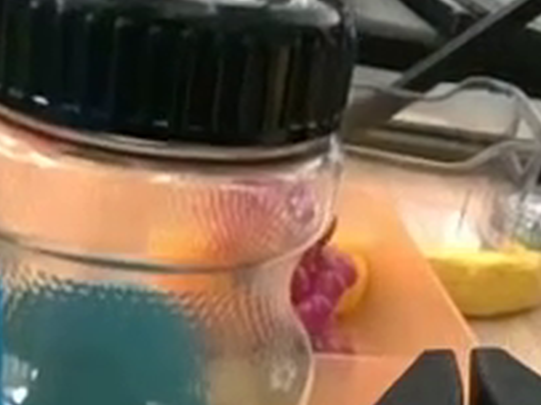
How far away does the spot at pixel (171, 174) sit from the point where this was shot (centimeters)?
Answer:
14
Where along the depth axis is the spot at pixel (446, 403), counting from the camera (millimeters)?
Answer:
85
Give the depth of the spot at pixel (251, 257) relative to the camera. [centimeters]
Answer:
15
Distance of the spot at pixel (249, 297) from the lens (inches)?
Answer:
6
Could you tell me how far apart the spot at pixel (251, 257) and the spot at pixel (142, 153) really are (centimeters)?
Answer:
3
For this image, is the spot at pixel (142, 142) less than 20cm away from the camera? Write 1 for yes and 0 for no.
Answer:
1
